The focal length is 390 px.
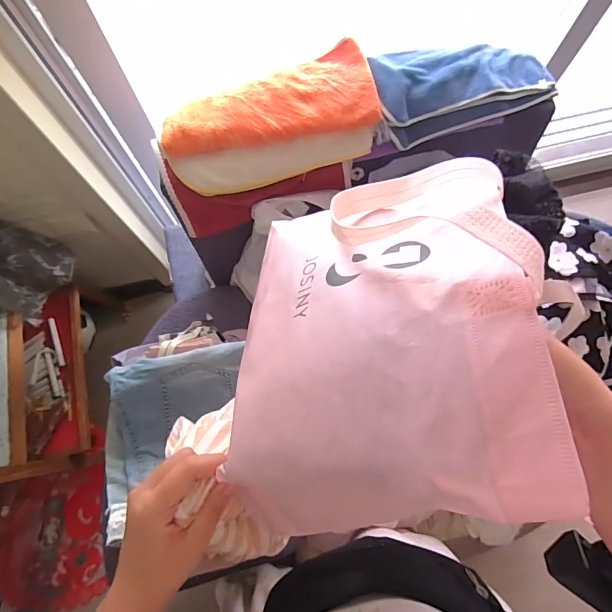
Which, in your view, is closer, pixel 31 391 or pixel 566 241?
pixel 566 241

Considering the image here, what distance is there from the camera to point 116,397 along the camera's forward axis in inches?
24.35

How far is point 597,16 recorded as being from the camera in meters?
0.797

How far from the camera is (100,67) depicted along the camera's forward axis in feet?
2.420

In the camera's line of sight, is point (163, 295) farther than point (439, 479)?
Yes

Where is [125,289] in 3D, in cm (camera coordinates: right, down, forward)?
(-62.2, -5.5, 134.3)

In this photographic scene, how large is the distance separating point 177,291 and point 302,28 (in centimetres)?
72.5

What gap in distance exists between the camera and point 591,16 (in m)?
0.803

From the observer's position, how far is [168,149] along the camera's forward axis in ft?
2.107

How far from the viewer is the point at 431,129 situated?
0.703 m

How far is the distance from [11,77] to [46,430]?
2.554ft

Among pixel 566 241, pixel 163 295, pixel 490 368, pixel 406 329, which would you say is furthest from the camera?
pixel 163 295

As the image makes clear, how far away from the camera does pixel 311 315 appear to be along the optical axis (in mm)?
290

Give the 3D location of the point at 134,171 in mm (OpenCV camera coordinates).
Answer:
(-445, -348, 1007)

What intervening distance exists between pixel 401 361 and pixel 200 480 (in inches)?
6.98

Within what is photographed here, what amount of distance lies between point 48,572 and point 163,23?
1473 millimetres

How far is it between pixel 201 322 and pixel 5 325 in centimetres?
51.1

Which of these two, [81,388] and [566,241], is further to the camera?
[81,388]

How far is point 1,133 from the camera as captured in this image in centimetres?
67.8

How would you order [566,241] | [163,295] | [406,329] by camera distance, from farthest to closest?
1. [163,295]
2. [566,241]
3. [406,329]

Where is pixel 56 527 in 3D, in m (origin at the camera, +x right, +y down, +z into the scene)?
(-0.756, 0.670, 1.176)

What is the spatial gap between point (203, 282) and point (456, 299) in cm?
84.1

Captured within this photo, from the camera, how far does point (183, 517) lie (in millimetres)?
281
